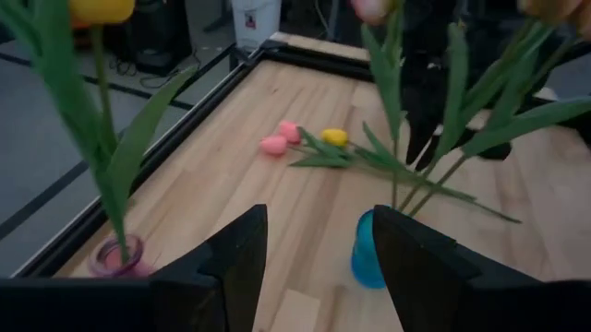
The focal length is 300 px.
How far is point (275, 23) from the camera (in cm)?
257.0
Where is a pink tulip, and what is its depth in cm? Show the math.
Position in the image: (273, 143)
Edges: (259, 145), (286, 145)
Span in pixels = 286 - 259 = 27 px
True span ≈ 4.5 cm
Distance from the camera = focal length * true span / span in pixels = 300 * 4.5 / 27 = 50.0 cm
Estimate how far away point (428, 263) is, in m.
0.07
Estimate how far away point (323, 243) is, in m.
0.39
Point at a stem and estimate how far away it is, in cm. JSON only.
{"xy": [423, 201], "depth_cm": 44.5}
